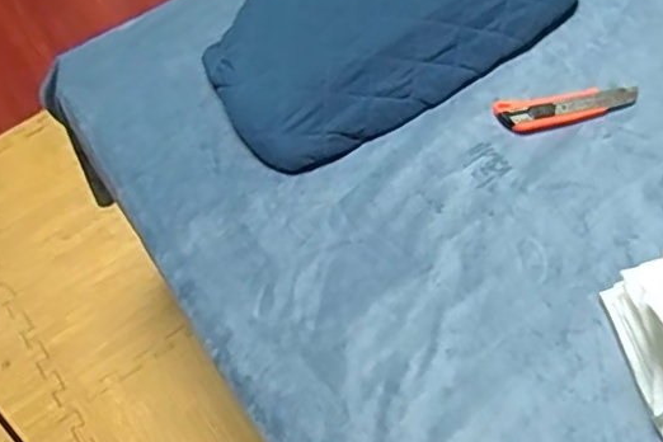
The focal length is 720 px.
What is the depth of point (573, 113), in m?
0.808
